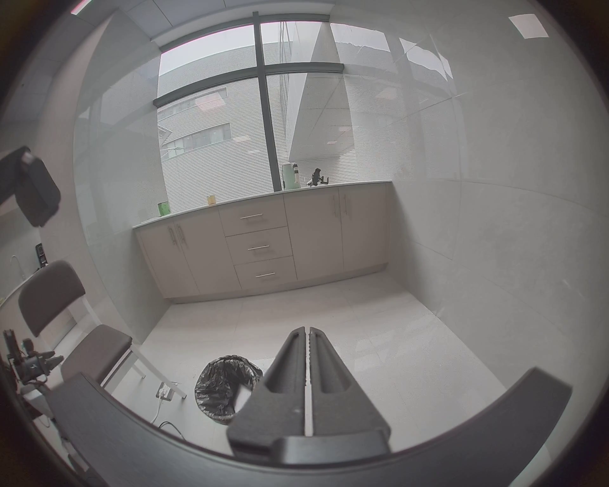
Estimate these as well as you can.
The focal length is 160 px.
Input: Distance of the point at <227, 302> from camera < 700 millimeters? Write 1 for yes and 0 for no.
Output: 0
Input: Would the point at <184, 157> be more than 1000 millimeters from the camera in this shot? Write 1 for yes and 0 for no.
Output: 1
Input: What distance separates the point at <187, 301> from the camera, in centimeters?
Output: 124.6 centimeters or so.
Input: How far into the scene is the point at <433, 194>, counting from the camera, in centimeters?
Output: It's about 71.5 centimeters away.
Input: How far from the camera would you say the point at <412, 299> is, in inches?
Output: About 39.4 inches.
